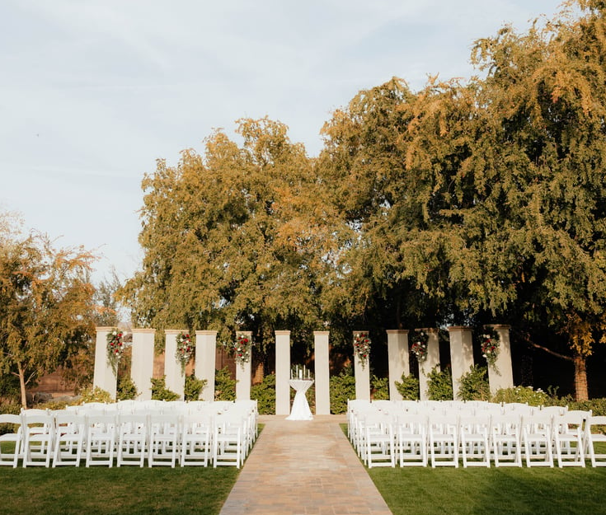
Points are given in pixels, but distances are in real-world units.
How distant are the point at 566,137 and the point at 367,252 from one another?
5.71 metres

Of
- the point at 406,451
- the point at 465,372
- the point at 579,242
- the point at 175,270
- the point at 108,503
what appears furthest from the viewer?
the point at 175,270

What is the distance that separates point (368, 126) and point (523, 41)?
5.36 m

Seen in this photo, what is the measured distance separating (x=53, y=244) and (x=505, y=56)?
13829mm

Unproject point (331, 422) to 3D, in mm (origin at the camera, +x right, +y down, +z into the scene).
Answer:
(783, 4603, 15659)

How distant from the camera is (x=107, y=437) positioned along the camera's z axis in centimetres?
891

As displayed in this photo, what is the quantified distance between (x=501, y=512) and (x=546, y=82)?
29.8 feet

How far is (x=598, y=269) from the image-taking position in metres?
12.1

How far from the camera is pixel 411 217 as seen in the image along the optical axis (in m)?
15.6

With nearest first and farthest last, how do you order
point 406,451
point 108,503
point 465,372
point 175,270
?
point 108,503
point 406,451
point 465,372
point 175,270

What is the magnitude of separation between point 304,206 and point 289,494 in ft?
43.7

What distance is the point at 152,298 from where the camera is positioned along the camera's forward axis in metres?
21.7

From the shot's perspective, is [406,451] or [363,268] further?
[363,268]

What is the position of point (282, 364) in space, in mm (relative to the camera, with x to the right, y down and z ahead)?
(-662, 3445, 18035)

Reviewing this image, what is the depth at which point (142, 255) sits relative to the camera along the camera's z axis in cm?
2904

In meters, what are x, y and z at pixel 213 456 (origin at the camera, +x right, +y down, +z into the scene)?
(-1.43, 3.20, 9.00)

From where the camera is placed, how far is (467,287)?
1428cm

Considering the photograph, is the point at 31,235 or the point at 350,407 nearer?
the point at 350,407

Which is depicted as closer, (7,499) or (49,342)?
(7,499)

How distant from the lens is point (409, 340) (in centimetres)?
2090

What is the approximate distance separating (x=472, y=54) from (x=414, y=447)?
33.3 ft

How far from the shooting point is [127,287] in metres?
21.9

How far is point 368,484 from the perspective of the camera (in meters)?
7.67
